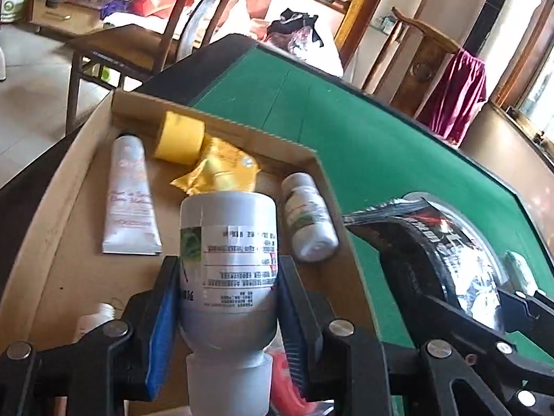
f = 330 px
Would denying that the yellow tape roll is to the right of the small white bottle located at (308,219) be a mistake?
no
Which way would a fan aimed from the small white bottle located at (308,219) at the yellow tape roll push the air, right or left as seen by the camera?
left
